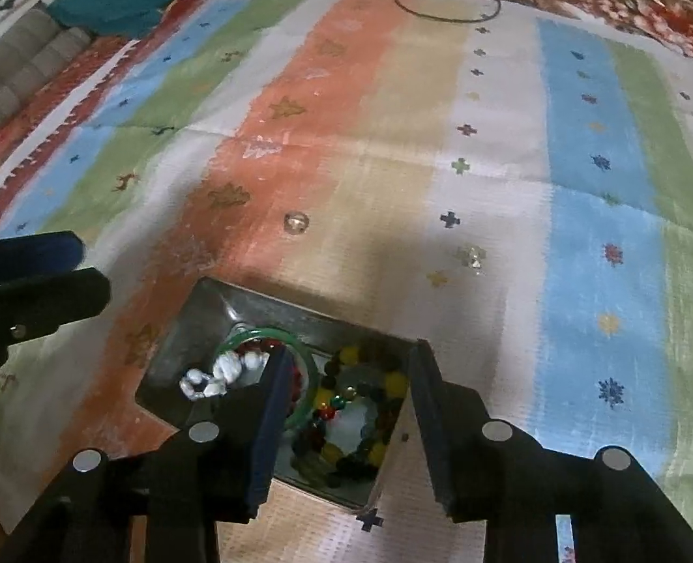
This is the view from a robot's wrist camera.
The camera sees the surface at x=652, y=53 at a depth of 43.3 centimeters.
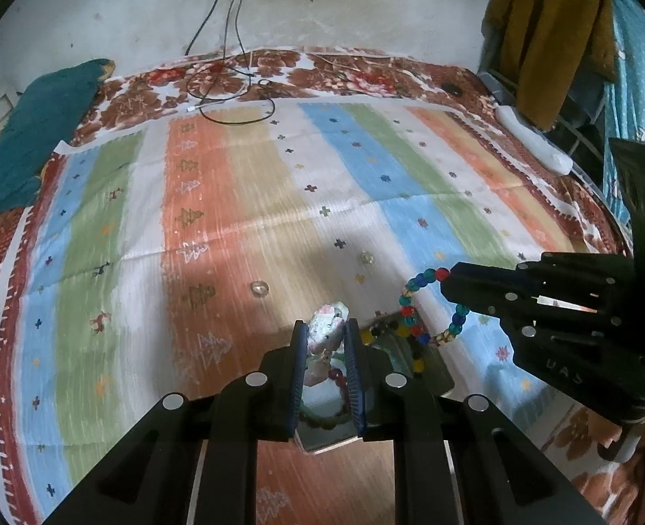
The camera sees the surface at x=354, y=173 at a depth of 45.3 centimeters.
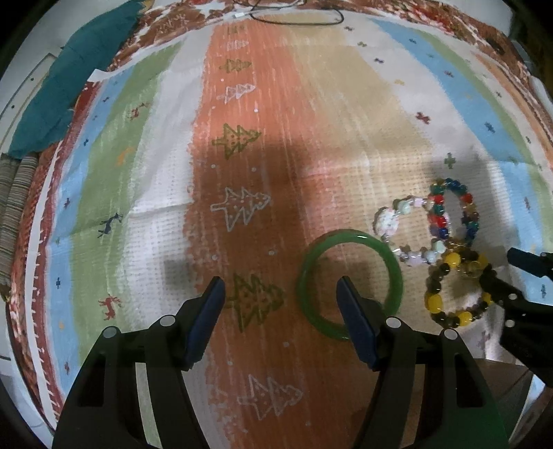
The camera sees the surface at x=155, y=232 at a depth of 14.9 centimeters.
